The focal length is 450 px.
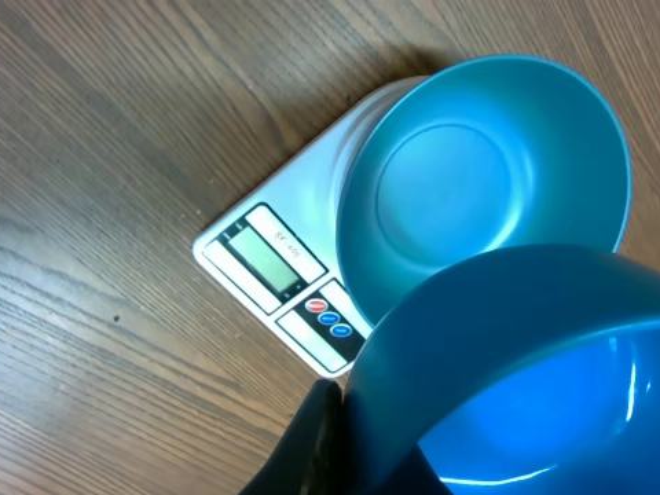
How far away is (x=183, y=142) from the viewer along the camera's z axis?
0.286m

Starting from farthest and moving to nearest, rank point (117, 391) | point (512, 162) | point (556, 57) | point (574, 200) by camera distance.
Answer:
point (117, 391) → point (556, 57) → point (512, 162) → point (574, 200)

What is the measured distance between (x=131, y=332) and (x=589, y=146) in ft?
1.043

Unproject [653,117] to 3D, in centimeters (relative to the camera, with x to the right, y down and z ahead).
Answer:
(25.9, -10.4, 33.9)

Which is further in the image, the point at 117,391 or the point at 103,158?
the point at 117,391

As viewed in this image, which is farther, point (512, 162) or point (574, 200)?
point (512, 162)

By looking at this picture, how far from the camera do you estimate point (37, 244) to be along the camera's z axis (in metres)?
0.292

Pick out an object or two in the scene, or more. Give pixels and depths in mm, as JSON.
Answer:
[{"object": "bowl", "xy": [480, 179], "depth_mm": 289}, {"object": "scoop", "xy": [576, 385], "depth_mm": 97}]

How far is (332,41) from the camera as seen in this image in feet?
0.919

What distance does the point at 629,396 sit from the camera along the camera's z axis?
0.311ft

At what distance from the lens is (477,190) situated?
11.49 inches

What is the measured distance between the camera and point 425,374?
0.070m

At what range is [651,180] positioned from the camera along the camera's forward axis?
14.15 inches

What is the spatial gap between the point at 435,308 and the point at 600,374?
4.5 centimetres

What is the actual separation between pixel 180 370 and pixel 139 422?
56mm

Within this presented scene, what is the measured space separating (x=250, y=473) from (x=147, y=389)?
0.120 m

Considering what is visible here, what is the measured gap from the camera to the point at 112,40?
260 mm

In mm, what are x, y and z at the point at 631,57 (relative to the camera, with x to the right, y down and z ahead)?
(227, -143, 319)
